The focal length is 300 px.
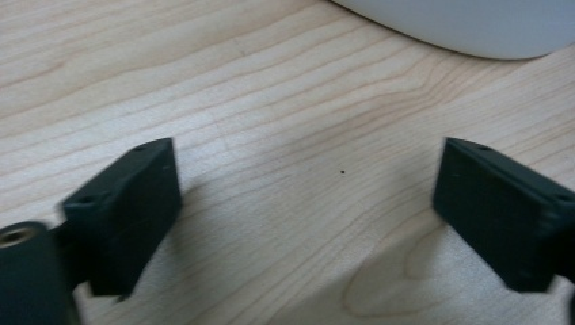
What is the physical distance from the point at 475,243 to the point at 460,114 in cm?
5.8

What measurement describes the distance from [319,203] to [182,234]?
0.152 ft

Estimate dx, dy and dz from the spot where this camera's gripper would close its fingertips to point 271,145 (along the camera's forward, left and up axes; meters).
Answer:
(-0.003, 0.016, 0.008)

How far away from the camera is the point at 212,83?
0.119m

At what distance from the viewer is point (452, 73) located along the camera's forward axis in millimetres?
122

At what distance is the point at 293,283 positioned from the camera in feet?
0.296

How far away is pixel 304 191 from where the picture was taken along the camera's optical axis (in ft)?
0.334

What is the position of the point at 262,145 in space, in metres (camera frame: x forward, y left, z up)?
(0.108, 0.009, 0.006)

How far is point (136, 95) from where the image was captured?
11.6cm

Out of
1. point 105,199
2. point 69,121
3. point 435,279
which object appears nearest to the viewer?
point 105,199

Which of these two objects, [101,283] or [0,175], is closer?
[101,283]

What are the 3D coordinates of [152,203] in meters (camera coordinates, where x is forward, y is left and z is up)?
(0.074, 0.034, -0.010)

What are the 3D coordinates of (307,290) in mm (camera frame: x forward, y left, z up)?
(90, -6, -39)

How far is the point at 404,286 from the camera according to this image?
9.0 cm

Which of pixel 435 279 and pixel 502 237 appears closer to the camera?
pixel 502 237

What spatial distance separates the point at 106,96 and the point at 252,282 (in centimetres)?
9.1

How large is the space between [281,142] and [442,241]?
0.209 ft

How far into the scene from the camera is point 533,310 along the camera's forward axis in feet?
0.287

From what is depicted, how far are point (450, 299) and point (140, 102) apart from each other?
5.05 inches

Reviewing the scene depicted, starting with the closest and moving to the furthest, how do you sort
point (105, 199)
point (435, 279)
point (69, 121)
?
point (105, 199) < point (435, 279) < point (69, 121)

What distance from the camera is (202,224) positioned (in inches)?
3.82

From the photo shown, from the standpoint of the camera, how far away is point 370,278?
3.58 inches

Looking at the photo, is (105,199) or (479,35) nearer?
(105,199)

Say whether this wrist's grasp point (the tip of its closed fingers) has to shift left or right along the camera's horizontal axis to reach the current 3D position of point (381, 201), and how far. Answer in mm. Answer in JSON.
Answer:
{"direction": "right", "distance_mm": 22}

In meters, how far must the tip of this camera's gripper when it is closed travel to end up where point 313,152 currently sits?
0.007

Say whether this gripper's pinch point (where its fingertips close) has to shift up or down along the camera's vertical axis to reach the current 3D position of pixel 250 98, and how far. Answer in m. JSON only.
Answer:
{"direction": "up", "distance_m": 0.027}

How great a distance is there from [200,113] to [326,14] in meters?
0.074
